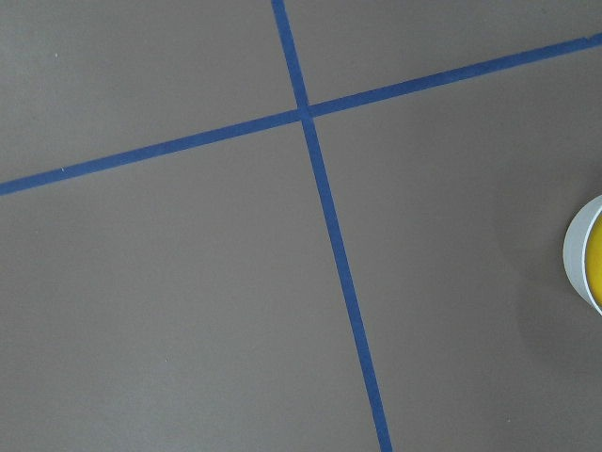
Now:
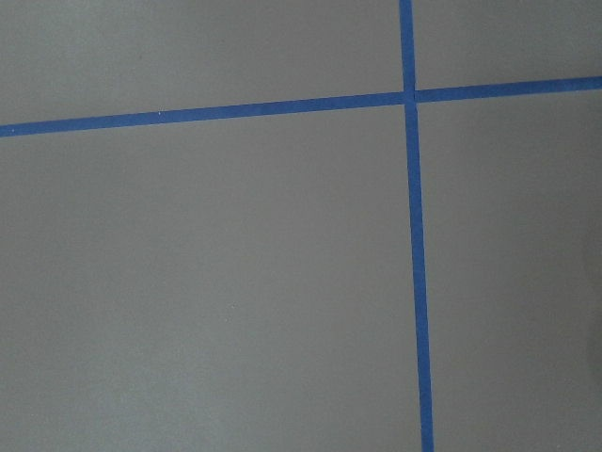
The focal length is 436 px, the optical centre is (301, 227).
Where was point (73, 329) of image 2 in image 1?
[15, 400]
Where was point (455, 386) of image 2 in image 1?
[402, 383]
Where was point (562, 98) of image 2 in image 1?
[447, 90]
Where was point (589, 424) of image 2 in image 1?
[534, 394]
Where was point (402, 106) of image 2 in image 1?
[299, 123]
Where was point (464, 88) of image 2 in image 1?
[354, 95]
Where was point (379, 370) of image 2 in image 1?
[326, 382]
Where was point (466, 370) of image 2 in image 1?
[408, 366]
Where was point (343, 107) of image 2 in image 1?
[243, 133]
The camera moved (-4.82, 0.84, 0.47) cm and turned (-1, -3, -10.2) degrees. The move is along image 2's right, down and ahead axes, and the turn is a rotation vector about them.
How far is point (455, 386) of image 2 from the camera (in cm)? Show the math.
Same point in image 1: (402, 383)
Lens distortion: small
Corrected for the turn = (402, 383) rotated by (1, 3, 10.2) degrees = (397, 394)
Disparity in x = 397 - 455 = -58 px
Pixels from centre = 397 - 301 = 96 px
Depth = (focal length * move right - pixels from centre * move ahead) / disparity = (436 * (-4.82) - 96 * 0.47) / (-58) = (-2101.52 - 45.12) / (-58) = -2146.64 / (-58) = 37.0 cm
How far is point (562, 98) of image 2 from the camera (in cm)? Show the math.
Same point in image 1: (447, 90)
Lens distortion: small
Corrected for the turn = (447, 90) rotated by (1, 3, 10.2) degrees = (497, 110)
Disparity in x = 497 - 562 = -65 px
Pixels from centre = 497 - 301 = 196 px
Depth = (focal length * move right - pixels from centre * move ahead) / disparity = (436 * (-4.82) - 196 * 0.47) / (-65) = (-2101.52 - 92.12) / (-65) = -2193.64 / (-65) = 33.7 cm
